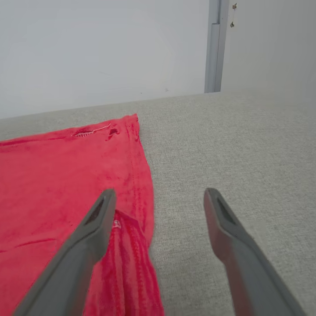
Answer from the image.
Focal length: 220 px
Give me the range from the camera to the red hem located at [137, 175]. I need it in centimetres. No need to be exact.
21
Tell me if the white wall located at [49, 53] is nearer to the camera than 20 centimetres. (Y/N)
N
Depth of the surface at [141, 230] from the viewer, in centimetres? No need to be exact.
16
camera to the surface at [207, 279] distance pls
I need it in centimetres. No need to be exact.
14
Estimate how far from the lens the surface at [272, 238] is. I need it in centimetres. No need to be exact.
16
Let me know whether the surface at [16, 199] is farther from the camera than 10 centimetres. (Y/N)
Y
